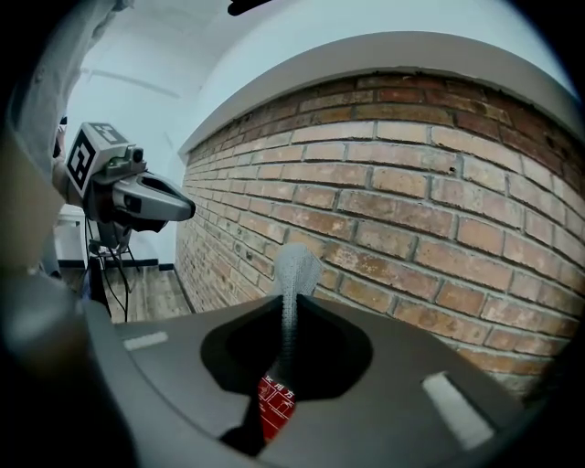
(1) Is pixel x=353, y=140 more than 700 mm from where the picture was taken?
Solution: No.
(2) Distance, pixel x=294, y=281 to pixel x=377, y=117?
Solution: About 384 mm.
(3) does the camera sit more than 75 mm from the cloth at pixel x=294, y=270
Solution: Yes.
(4) Check which of pixel x=203, y=253 and pixel x=327, y=112 is farther from the camera.
Solution: Pixel x=203, y=253.
(5) Which of pixel x=294, y=281 and pixel x=305, y=160 is at the front, depth-wise?
Solution: Pixel x=294, y=281.
(6) Report the depth value at pixel x=377, y=117.
Solution: About 237 mm.
